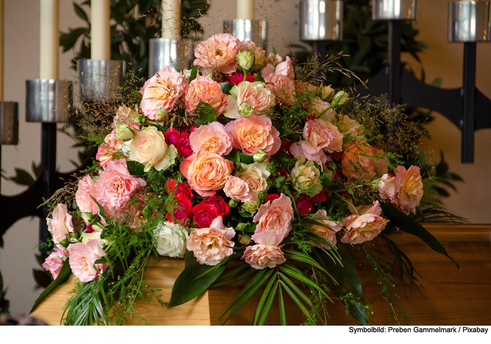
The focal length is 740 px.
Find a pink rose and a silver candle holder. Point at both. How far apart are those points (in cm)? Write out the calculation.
Pink rose: at (116, 187), depth ~ 119.9 cm
Silver candle holder: at (100, 78), depth ~ 152.1 cm
Offset across the image ~ 23.2 cm
Depth offset = 152.1 - 119.9 = 32.2 cm
Straight-line distance = sqrt(offset across the image**2 + depth offset**2) = sqrt(23.2**2 + 32.2**2) = 39.7 cm
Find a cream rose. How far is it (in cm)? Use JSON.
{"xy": [206, 172], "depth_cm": 118.1}
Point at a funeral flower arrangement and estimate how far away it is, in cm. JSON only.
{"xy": [234, 188], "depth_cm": 117.6}
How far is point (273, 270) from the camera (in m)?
1.179
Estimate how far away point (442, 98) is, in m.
2.009
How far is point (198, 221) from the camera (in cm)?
118.6
